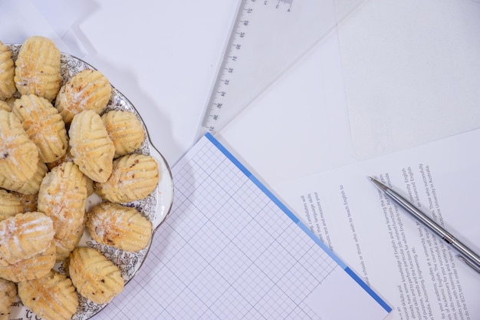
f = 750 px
Question: How much is the distance from the golden brown cookie at <64, 198> to point <399, 107>?
a) 11.2 inches b) 7.5 inches
Answer: a

Question: Give me the range from the camera to the graph paper notebook.
a) 24.4 inches b) 39.0 inches
Answer: a

Question: 40 inches: is the golden brown cookie at <64, 198> farther than that from the camera?
a) Yes b) No
Answer: b

